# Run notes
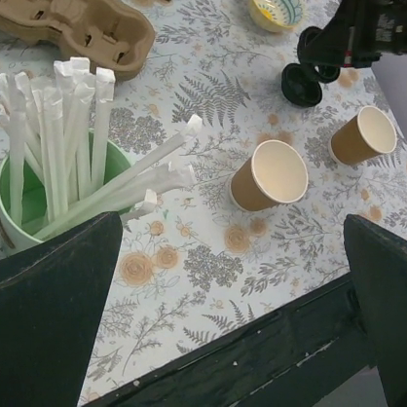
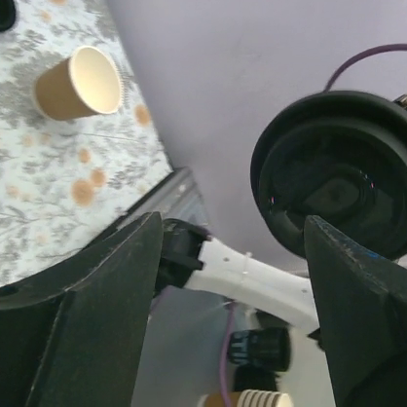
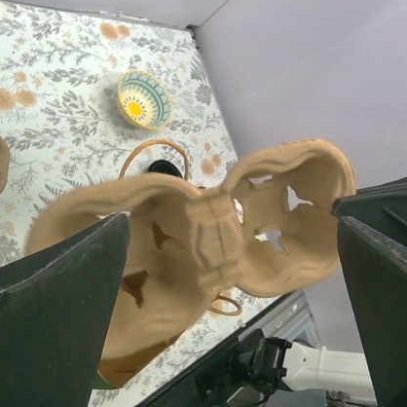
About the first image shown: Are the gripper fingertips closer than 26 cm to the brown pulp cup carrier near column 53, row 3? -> nope
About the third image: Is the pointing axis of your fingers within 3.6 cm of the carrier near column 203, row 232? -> nope
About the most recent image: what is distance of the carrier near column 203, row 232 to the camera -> 23.5 cm
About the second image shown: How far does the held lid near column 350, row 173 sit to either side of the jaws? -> right: 5.0 cm
